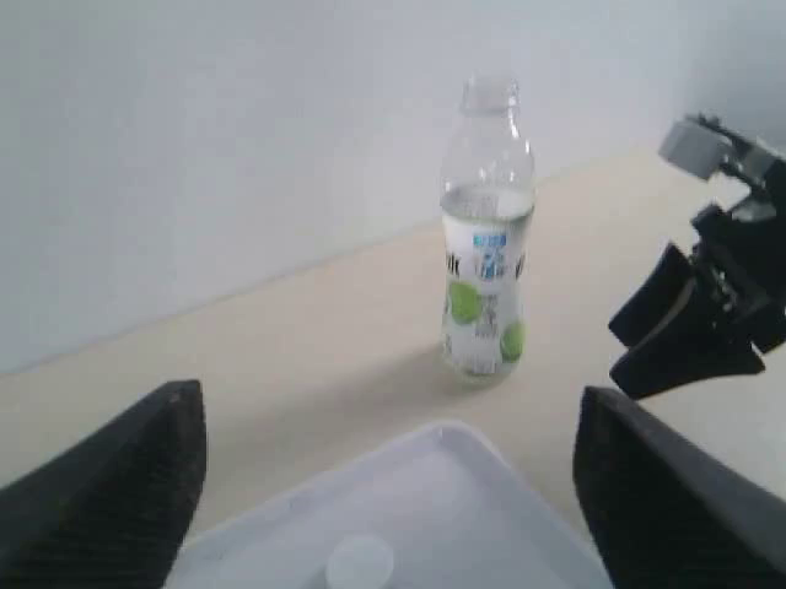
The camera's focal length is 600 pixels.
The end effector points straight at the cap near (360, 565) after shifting 18 millimeters left and 204 millimeters down.
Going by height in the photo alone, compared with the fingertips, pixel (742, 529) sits lower.
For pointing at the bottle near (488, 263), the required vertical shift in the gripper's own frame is down.
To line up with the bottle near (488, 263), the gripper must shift right.
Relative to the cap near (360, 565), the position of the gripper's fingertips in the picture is higher.
